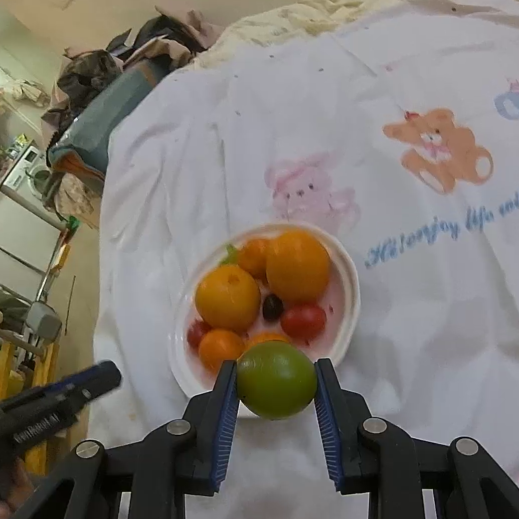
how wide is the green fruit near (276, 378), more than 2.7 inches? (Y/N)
N
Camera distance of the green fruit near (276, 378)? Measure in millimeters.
106 millimeters from the camera.
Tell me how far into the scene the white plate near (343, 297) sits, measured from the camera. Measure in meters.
Estimated at 0.256 meters.
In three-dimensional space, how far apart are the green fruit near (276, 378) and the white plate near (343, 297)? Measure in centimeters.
About 16.3 centimeters, straight-line.
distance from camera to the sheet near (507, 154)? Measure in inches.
Roughly 8.9 inches.
